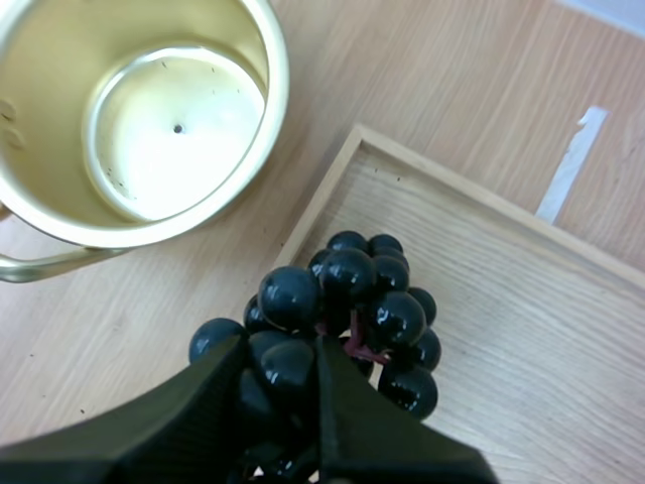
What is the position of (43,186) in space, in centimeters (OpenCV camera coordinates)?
(-15.2, -3.2, 20.9)

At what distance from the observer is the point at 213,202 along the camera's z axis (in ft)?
0.593

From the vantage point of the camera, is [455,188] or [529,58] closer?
[455,188]

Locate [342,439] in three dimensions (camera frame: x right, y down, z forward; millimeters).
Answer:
(2, 28, 56)

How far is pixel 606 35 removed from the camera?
0.839 ft

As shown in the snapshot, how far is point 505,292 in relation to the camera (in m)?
0.231

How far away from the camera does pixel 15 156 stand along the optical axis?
20.5cm

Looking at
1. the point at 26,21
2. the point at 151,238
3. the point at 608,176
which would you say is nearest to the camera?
the point at 151,238

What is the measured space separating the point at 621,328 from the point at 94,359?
0.323 m

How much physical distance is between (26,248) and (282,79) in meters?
0.211

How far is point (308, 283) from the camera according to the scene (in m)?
0.125

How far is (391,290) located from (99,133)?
0.236 meters

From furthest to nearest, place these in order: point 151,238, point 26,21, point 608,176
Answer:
1. point 608,176
2. point 26,21
3. point 151,238

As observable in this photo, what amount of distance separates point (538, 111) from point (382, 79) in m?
0.104

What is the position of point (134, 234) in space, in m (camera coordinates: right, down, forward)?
(-0.087, -0.005, 0.178)

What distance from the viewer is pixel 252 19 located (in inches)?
7.74

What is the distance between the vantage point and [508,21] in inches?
10.28

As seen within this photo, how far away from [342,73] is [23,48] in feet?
0.603

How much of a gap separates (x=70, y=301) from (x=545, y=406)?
0.302 metres

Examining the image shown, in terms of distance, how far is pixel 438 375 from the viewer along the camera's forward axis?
22.8 centimetres

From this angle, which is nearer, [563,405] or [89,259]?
[89,259]

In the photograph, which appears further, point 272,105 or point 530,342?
point 530,342

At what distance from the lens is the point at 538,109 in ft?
0.829
